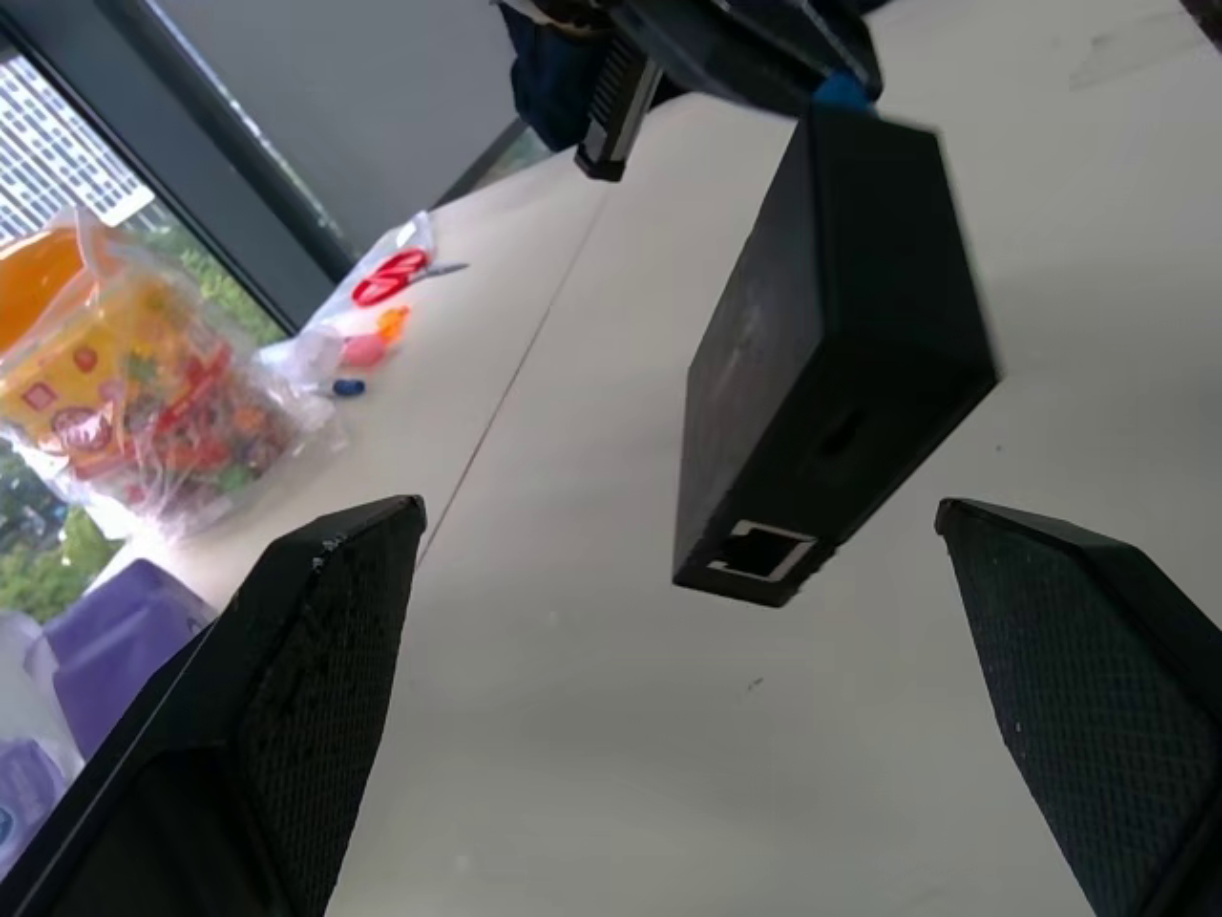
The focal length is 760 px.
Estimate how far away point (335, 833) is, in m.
0.07
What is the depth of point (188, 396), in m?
0.47
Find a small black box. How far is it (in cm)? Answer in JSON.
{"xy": [842, 358], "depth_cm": 8.5}
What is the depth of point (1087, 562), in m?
0.07
